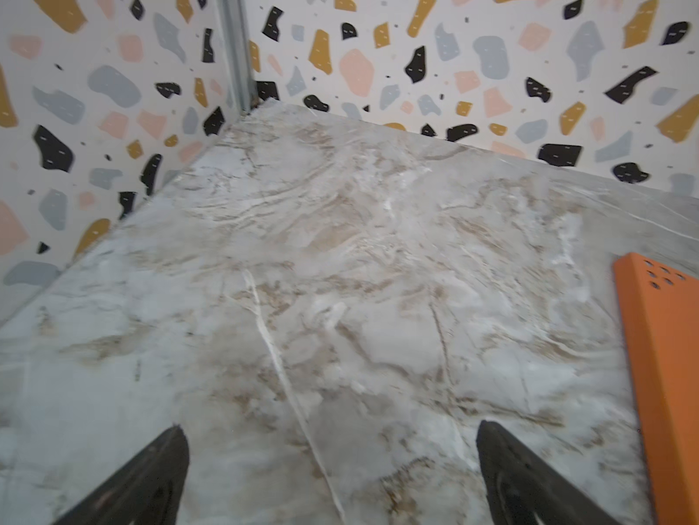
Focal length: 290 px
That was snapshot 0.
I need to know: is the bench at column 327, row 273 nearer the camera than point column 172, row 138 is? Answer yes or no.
yes
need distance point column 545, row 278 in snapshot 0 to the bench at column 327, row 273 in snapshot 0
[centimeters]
22 centimetres
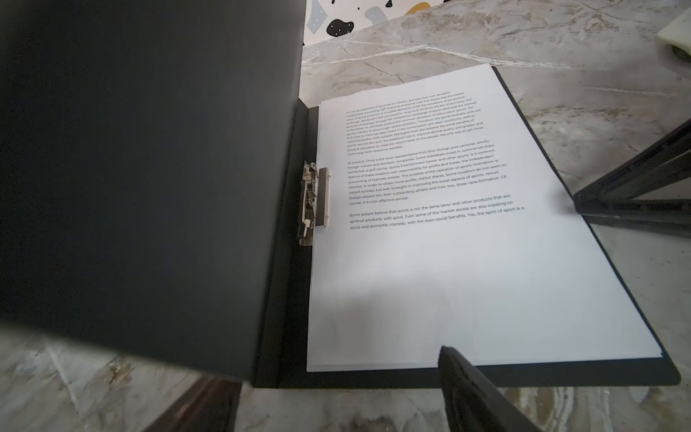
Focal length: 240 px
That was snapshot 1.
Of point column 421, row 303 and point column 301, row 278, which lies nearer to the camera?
point column 421, row 303
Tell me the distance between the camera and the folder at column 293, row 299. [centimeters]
20 centimetres
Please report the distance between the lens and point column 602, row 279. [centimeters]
16 centimetres
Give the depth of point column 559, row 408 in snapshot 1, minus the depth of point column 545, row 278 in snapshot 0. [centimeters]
-17 centimetres
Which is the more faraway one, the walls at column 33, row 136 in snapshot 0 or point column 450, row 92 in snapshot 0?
point column 450, row 92 in snapshot 0
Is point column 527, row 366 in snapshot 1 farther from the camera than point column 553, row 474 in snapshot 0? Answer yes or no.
yes
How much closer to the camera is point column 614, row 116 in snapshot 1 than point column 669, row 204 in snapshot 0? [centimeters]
20 centimetres
